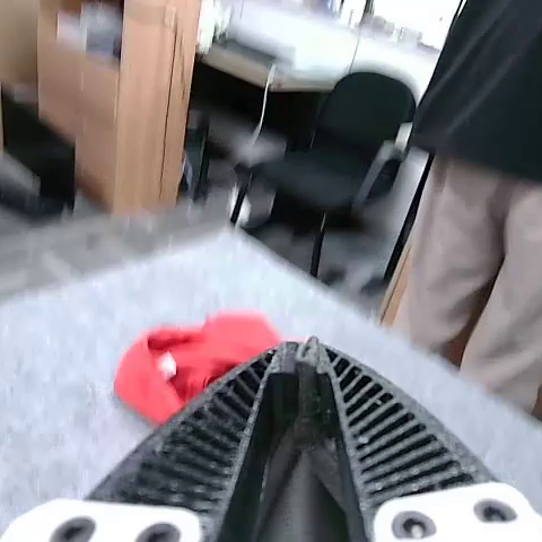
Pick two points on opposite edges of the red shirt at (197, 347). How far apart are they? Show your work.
Real size: about 18.1 cm
Edges: (121, 399), (250, 312)
Apparent size = sqrt((250 - 121)^2 + (399 - 312)^2) = 156 px
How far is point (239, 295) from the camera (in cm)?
67.3
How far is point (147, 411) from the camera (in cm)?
48.4
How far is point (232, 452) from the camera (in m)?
0.090
